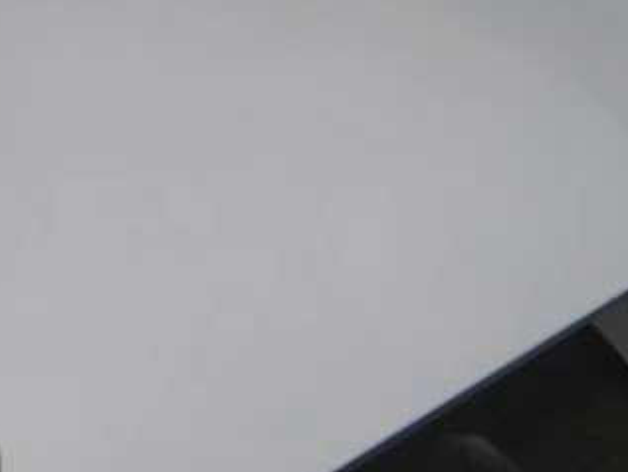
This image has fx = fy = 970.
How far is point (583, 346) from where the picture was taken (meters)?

1.148 metres

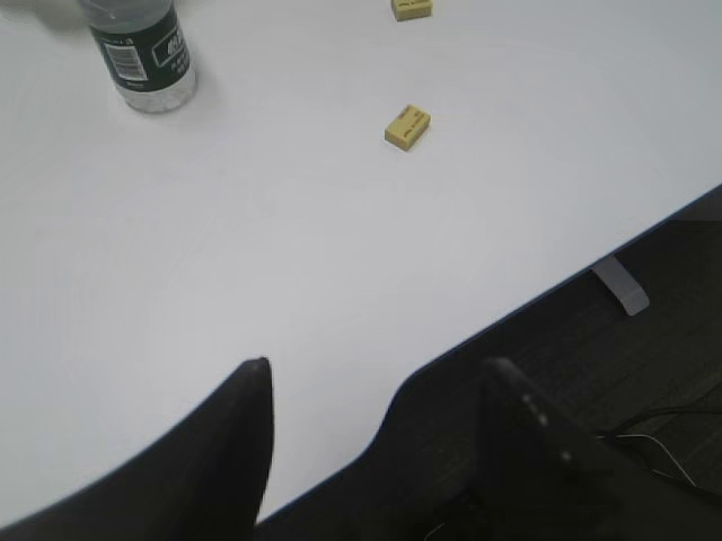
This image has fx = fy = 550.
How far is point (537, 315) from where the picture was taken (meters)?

1.058 metres

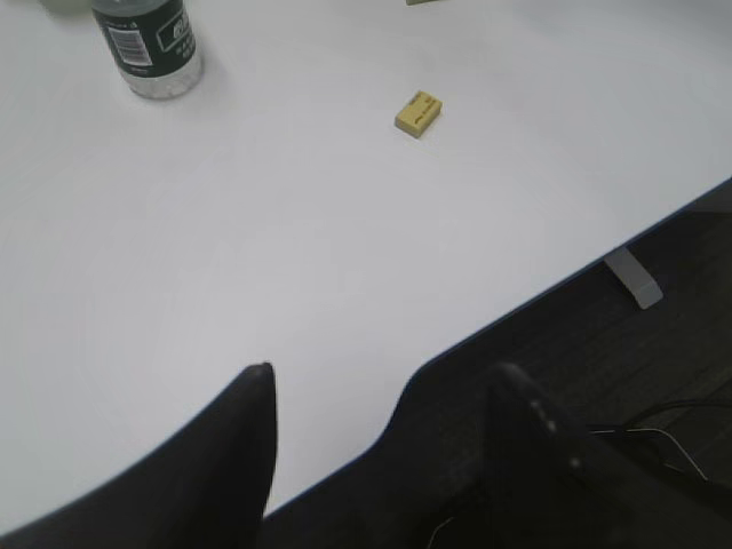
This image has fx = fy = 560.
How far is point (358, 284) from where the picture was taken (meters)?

0.351 metres

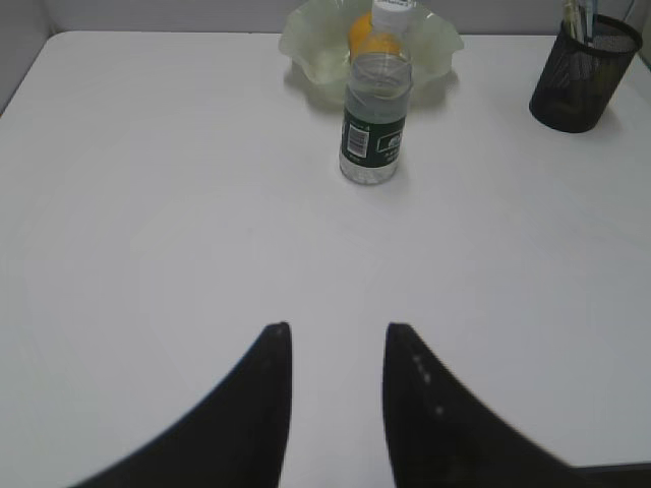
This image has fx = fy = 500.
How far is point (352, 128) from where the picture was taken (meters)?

0.447 metres

